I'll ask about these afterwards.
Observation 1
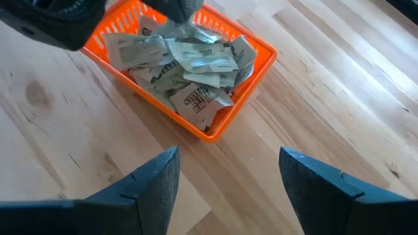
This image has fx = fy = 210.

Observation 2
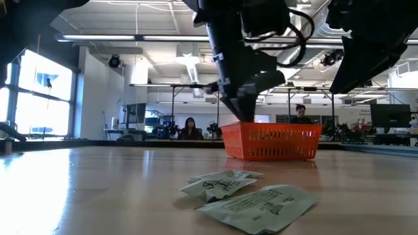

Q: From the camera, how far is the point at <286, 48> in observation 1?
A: ~0.278 m
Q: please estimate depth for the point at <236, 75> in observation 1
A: ~0.205 m
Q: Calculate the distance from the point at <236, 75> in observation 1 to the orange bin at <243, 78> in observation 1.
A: ~0.008 m
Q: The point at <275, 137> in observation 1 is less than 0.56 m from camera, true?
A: Yes
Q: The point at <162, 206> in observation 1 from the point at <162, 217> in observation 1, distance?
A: ~0.005 m
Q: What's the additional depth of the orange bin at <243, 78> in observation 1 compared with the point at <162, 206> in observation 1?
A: ~0.123 m
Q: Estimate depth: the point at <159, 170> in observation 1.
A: ~0.077 m
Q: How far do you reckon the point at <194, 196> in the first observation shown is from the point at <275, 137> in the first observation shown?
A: ~0.107 m
